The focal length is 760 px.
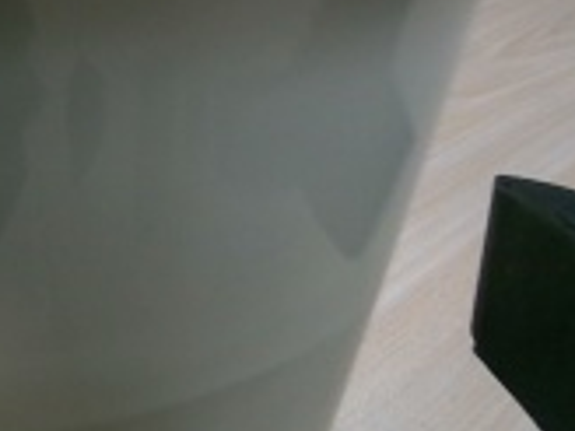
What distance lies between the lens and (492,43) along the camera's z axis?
1.483 ft

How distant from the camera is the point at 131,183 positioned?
8.2cm

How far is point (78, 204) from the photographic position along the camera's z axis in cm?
8.3

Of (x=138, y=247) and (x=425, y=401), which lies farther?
(x=425, y=401)

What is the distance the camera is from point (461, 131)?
0.364 m

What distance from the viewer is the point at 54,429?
0.350ft

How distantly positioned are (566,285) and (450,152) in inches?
10.30

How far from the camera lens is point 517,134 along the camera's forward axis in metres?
0.369

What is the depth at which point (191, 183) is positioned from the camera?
0.084 m

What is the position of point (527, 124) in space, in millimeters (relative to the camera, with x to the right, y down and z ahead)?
(106, -43, 379)

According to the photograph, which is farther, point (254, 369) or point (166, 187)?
point (254, 369)

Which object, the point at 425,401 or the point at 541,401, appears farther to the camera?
the point at 425,401

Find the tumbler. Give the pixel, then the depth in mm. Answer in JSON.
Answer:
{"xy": [145, 145], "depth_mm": 79}

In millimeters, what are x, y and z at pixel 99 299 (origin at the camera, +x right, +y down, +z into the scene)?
(-23, 10, 92)

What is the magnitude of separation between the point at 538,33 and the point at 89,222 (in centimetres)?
43.4

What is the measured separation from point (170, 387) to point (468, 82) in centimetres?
33.2

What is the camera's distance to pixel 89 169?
0.080 m
